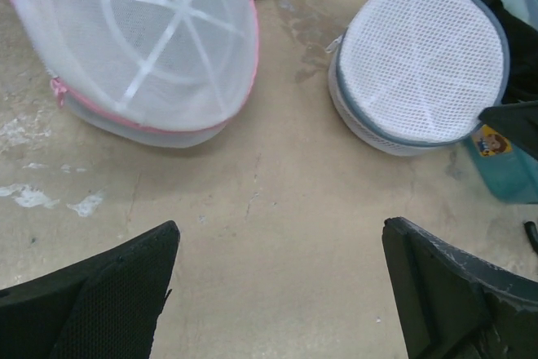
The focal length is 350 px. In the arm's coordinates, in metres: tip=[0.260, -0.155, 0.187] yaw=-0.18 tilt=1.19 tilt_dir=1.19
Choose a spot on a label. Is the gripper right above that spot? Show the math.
Label: at (492, 144)
Spot straight below the gripper: (197, 252)
Error right in the image ≈ 0.350 m
Error up in the image ≈ 0.145 m
Image right, in the arm's axes = (cos(yaw), sin(yaw)) = (cos(-0.18), sin(-0.18)) = (0.984, -0.179)
Image up, in the arm's axes = (-sin(yaw), cos(yaw)) = (0.179, 0.984)
Move = error right × image right + error up × image up = 0.350 × (0.984, -0.179) + 0.145 × (0.179, 0.984) = (0.370, 0.080) m
Target = tip + move = (0.260, -0.155) + (0.370, 0.080) = (0.630, -0.075) m
Distance to move = √(0.370² + 0.080²) = 0.379 m
Lined up (within 0.02 m)? 0.379 ≥ 0.02, so no
